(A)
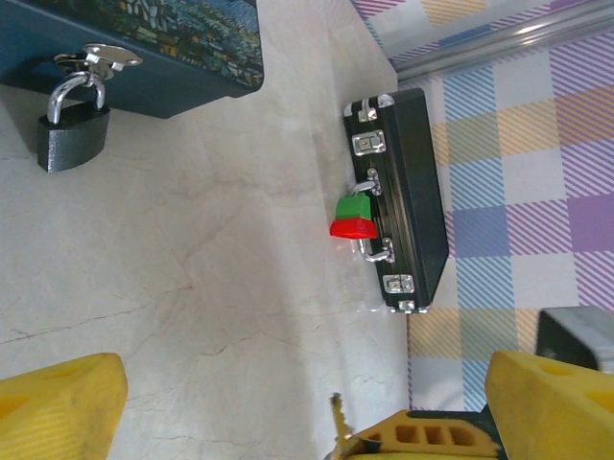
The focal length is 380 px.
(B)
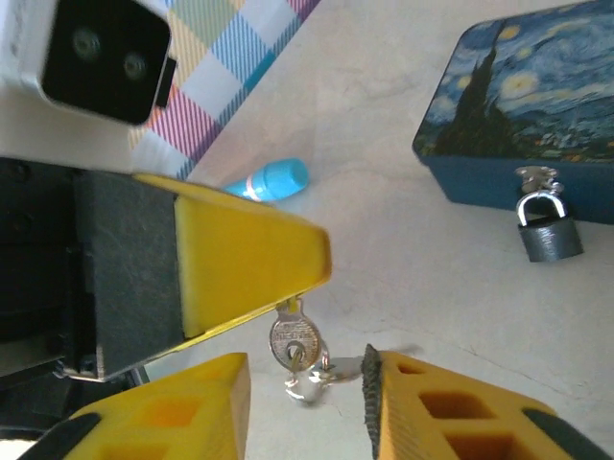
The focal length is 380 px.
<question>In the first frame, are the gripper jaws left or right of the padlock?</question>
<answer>right</answer>
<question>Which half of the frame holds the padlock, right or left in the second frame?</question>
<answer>right</answer>
